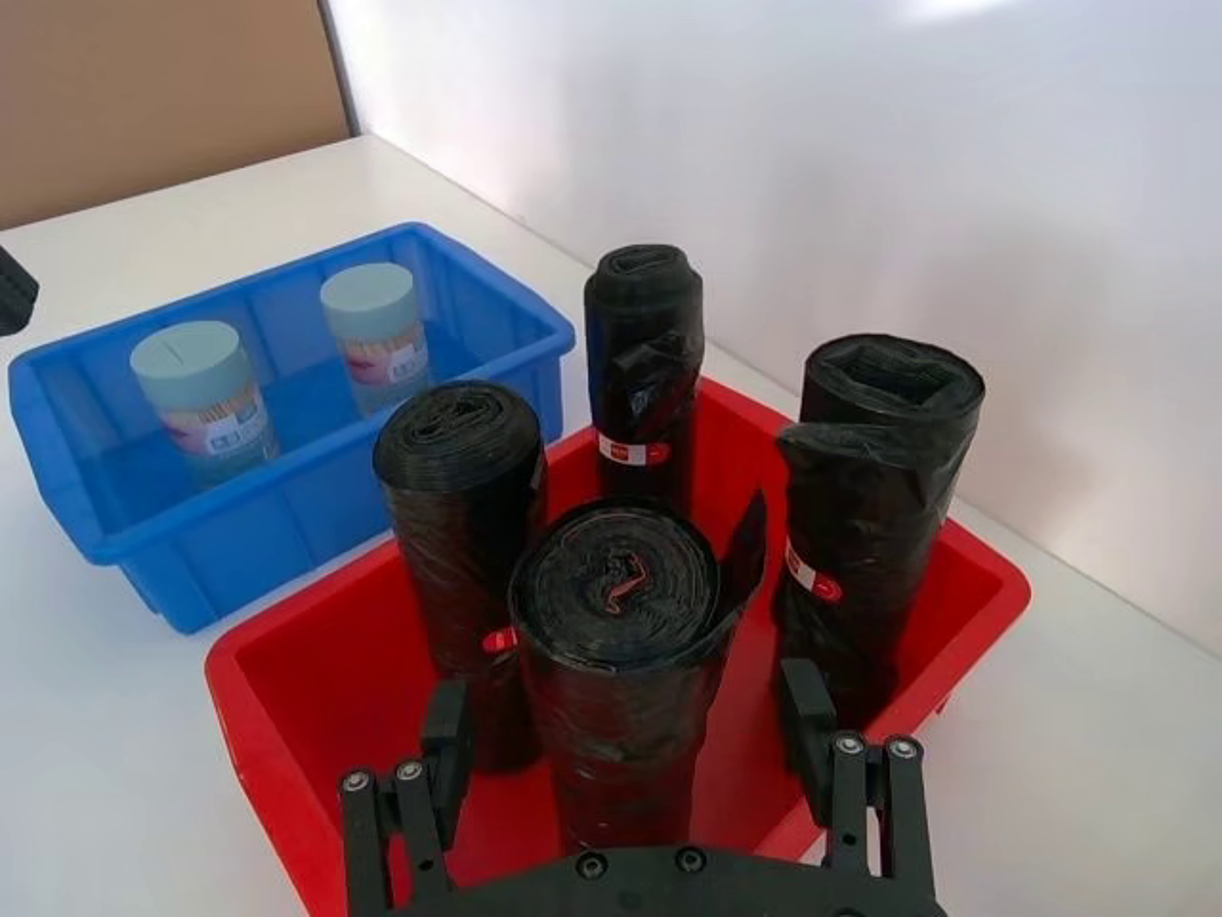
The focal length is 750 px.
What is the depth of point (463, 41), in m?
0.566
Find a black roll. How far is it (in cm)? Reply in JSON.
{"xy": [615, 631], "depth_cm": 14.9}
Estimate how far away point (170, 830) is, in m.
0.282
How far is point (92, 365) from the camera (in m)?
0.405
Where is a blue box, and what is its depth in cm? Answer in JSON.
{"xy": [115, 537], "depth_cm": 29.3}
